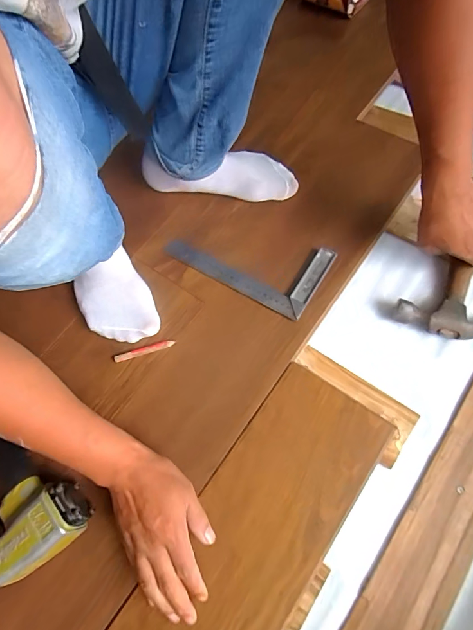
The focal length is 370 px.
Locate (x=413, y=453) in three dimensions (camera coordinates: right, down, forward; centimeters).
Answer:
(22.6, 17.7, 47.2)

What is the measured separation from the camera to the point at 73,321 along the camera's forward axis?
57.9cm

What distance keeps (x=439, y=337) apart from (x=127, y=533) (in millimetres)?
473

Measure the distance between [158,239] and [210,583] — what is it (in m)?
0.478

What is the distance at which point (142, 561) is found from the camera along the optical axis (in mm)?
397

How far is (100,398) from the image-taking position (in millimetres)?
510

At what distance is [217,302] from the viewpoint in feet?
1.818

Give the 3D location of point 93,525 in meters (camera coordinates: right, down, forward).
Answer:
(-0.172, 0.254, 0.447)

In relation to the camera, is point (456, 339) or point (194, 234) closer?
point (456, 339)

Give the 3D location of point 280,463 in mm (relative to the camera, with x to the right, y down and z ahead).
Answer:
(55, 186, 462)

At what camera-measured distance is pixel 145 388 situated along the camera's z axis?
0.506 meters

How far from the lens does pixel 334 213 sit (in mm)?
615

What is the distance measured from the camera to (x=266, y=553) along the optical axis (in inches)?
16.55

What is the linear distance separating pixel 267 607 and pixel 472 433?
32.3cm

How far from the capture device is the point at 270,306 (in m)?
0.545

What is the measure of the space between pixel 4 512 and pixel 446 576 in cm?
51.1

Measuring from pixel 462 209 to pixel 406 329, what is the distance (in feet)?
0.579

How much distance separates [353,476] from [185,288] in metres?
0.346

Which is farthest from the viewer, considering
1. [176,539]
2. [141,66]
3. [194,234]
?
[194,234]

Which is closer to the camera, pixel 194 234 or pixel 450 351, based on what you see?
pixel 450 351

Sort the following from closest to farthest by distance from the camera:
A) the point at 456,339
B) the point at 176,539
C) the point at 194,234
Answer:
the point at 176,539 < the point at 456,339 < the point at 194,234

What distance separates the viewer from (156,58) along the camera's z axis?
436mm

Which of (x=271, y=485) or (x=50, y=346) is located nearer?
(x=271, y=485)
